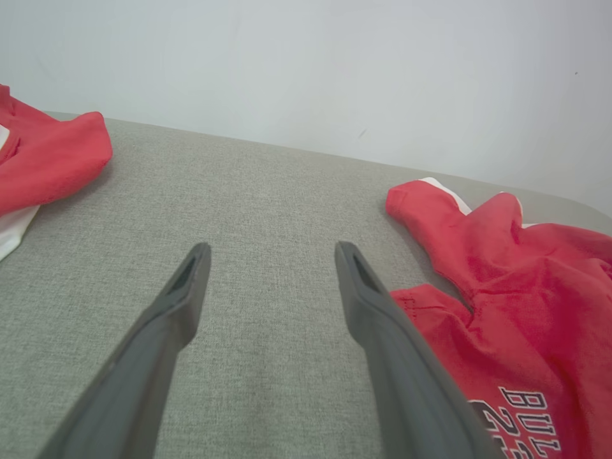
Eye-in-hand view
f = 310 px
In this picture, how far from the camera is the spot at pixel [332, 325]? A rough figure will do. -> That's 20 cm.
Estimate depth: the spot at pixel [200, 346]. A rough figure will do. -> Estimated at 16 cm.
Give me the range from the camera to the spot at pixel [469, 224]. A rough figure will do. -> Looks like 29 cm.
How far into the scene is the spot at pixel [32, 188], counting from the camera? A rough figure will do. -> Its depth is about 18 cm.
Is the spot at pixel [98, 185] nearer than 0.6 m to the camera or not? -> yep
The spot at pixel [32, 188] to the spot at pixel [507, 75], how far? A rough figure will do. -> About 76 cm, straight-line.
